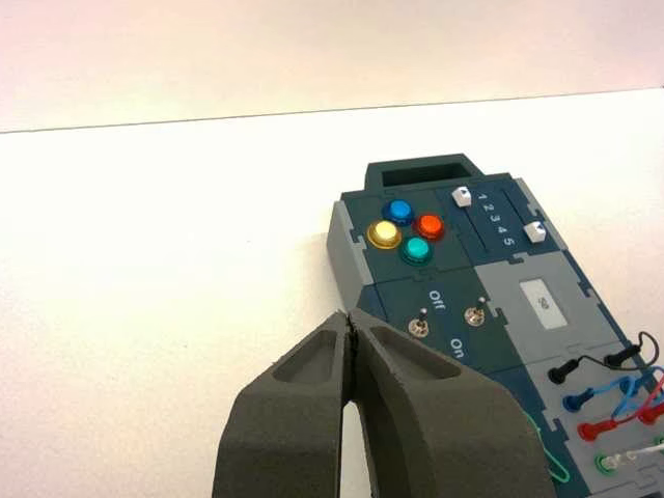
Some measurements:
1. From where this photo was taken, how far away is point [339, 154] (mm)? No need to be exact. Number only.
624
2. Not the pixel distance, the real one: how far is point [375, 411] from point [358, 65] (mm)? No need to be exact. Number only.
595
3. please estimate depth for point [322, 66]
Measure in mm. No need to be exact. Number only.
614
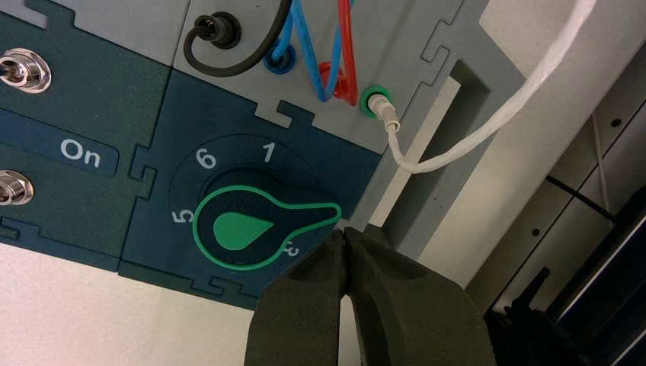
4. From where this photo was taken, how far away is point [466, 30] (mm)? No need to be exact. Number only.
139
5. Not the pixel distance, the real one: how far is point [189, 72] from point [466, 30] (mm)? No need to be exact. Number only.
118
6. please estimate depth for point [189, 72]
Measure in mm. No need to be exact. Number only.
136
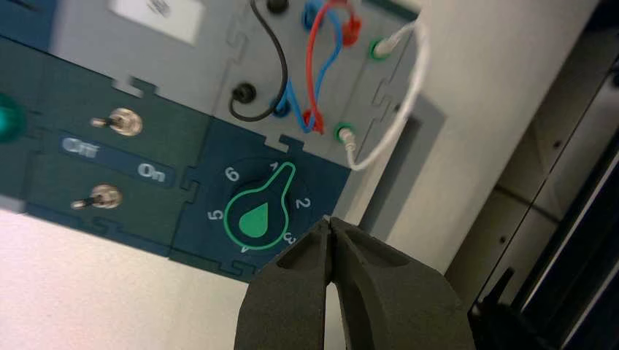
7. From where this photo was taken, how far away is point [131, 210] (mm)? No need to be exact. Number only.
218
8. Not the pixel distance, the real one: how far is point [171, 230] from point [317, 254] (mm)? No need to be exact. Number only.
161
9. please estimate depth for point [450, 327]
Measure in mm. No need to be exact. Number only.
69
